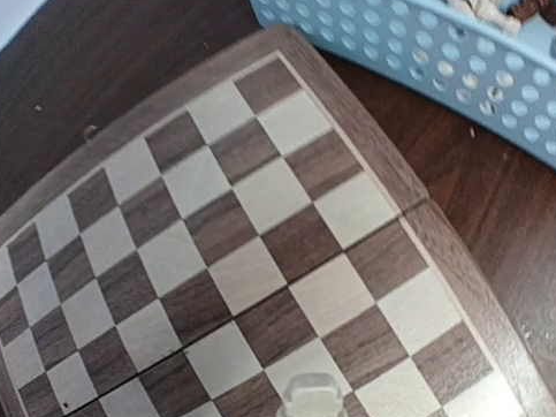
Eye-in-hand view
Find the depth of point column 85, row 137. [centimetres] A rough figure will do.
26 centimetres

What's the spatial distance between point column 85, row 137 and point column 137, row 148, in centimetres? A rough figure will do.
7 centimetres

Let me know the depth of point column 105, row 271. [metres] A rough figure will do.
0.20 metres

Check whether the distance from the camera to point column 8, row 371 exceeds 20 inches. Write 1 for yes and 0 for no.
0

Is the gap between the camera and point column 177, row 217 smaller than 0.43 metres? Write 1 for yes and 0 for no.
1

